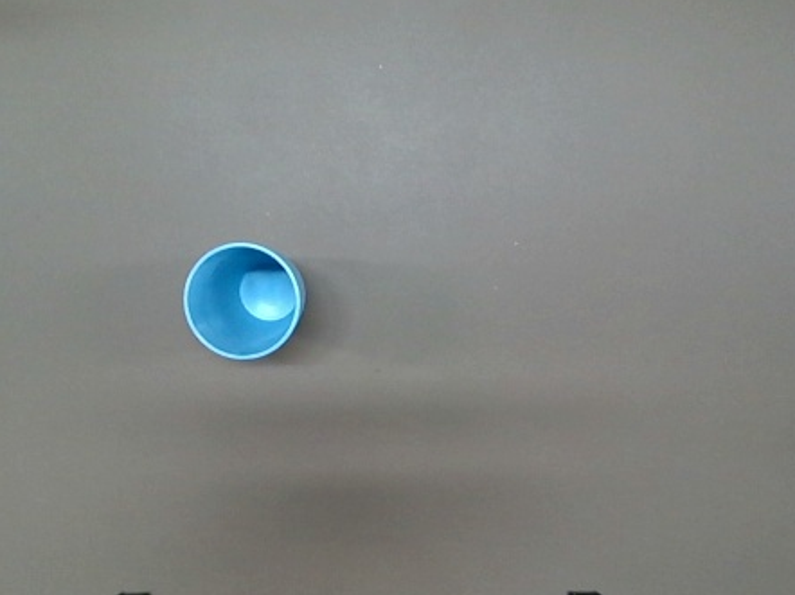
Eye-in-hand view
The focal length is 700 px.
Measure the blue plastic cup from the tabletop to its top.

It's 5.1 cm tall.

